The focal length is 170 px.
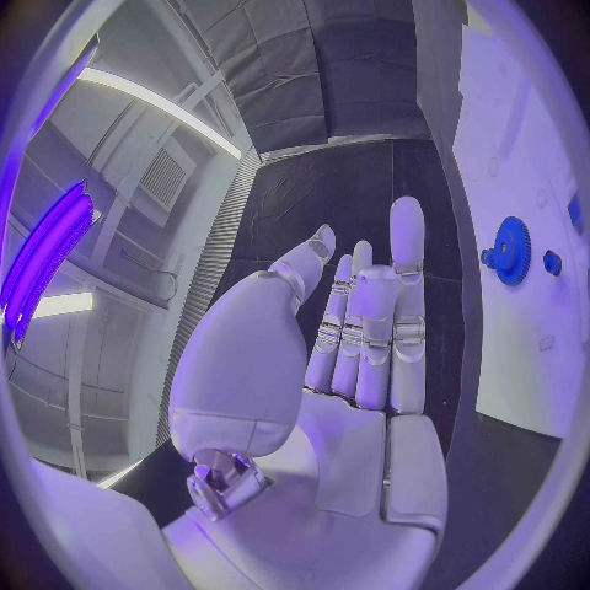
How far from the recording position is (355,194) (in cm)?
82.0

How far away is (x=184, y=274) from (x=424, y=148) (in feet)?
6.961

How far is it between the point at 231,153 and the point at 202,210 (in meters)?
0.630

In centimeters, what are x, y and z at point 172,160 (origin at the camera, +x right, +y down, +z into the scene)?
(-142.8, -123.1, 133.2)

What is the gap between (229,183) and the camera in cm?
169.3

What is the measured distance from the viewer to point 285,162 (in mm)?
1159

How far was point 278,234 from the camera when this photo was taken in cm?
100.8

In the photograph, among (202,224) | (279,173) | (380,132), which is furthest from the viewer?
(202,224)

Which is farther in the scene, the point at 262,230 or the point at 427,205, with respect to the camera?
the point at 262,230

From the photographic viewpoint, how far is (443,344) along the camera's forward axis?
53.1cm

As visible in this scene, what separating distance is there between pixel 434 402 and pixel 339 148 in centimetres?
128.4

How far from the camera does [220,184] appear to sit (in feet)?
5.545

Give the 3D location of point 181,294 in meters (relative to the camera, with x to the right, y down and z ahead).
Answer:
(-1.159, -0.012, 1.406)

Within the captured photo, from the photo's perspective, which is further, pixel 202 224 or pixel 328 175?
pixel 202 224

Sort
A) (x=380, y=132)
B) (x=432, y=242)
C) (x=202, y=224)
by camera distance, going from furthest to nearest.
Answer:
1. (x=202, y=224)
2. (x=380, y=132)
3. (x=432, y=242)

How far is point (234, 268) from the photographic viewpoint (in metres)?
1.138

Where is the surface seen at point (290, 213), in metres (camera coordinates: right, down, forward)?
(-0.051, -0.418, 0.999)

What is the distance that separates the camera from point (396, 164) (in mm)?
749

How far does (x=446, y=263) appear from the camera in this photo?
1.871 ft

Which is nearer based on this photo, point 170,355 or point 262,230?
point 262,230

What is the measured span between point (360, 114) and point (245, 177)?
1163 millimetres

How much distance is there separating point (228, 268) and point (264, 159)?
2.928ft

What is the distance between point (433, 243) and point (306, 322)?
0.667m
